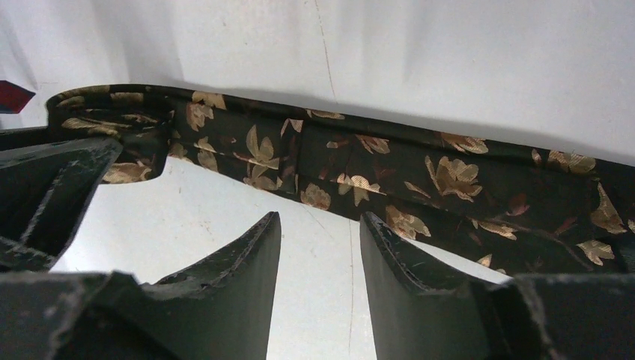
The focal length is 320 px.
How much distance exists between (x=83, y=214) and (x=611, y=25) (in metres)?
0.29

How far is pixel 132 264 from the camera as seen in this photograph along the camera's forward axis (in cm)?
33.7

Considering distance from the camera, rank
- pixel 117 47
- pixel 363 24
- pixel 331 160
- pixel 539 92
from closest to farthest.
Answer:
1. pixel 539 92
2. pixel 363 24
3. pixel 331 160
4. pixel 117 47

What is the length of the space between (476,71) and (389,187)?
77 millimetres

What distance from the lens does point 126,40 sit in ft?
0.81

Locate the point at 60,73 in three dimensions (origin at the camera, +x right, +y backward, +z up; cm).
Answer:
(-23.4, -28.6, 9.6)

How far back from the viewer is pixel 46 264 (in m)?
0.17

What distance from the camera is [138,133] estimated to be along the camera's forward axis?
21.3cm

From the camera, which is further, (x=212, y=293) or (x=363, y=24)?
(x=363, y=24)

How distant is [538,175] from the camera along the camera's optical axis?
6.34 inches

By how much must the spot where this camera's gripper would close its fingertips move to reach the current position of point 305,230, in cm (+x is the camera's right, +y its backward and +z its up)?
(-1.1, -9.0, -1.9)

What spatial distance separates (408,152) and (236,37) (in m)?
0.13

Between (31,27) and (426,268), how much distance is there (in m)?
0.38

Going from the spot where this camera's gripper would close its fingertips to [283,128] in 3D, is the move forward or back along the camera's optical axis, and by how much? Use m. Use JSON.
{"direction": "forward", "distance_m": 0.055}

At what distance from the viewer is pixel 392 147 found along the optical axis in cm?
18.5

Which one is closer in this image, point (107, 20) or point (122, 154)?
point (122, 154)

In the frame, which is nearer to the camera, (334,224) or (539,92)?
(539,92)

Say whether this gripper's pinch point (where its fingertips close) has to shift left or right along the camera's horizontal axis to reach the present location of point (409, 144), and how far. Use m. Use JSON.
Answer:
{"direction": "right", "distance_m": 0.052}

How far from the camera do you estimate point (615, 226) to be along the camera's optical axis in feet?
0.50

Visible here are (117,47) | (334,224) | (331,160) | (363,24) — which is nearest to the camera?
(363,24)

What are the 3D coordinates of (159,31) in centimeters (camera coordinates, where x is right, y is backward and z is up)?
(-11.7, -23.2, 10.8)

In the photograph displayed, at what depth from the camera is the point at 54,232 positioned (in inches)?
7.00

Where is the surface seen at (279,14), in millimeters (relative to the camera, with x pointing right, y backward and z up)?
(-25, -195, 101)

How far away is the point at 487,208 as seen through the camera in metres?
0.17

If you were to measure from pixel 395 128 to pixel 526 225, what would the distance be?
86 millimetres

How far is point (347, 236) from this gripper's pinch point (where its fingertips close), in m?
0.08

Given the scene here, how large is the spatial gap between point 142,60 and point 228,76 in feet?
0.26
